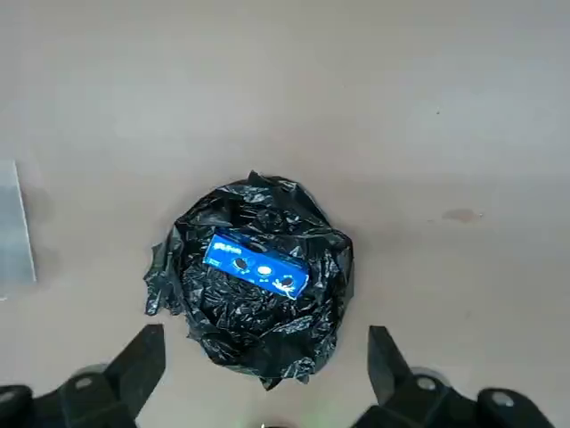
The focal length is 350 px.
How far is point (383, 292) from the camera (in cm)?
66.8
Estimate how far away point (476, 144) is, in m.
0.615
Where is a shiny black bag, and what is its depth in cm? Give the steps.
Location: (256, 332)
Edges: (180, 218), (337, 332)
Span in the image = √((337 - 180)² + (332 - 218)²) = 194 px
Actual span ≈ 34.4 cm
Depth = focal length · actual span / span in the image = 350 · 34.4 / 194 = 62.1 cm
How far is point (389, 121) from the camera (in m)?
0.604
